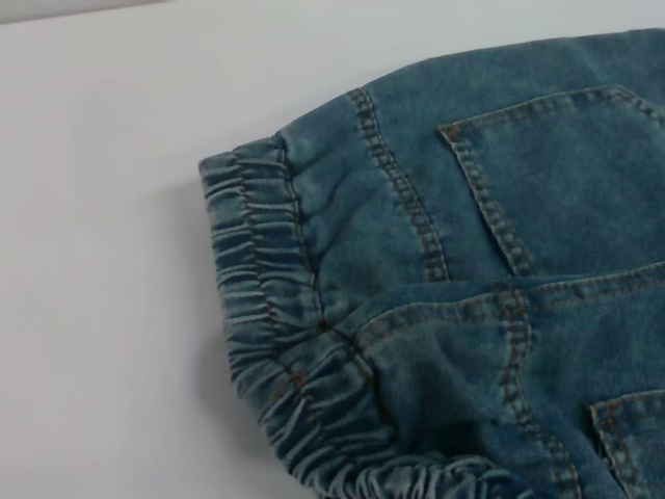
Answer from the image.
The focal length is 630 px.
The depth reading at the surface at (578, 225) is 32.0 centimetres.
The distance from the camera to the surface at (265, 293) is 29.0 centimetres.
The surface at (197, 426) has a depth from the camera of 26.6 centimetres.
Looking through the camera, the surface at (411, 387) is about 26.3 centimetres away.
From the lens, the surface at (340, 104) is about 34.0 centimetres away.
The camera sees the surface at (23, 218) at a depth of 31.4 centimetres.
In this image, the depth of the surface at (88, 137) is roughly 34.0 centimetres.
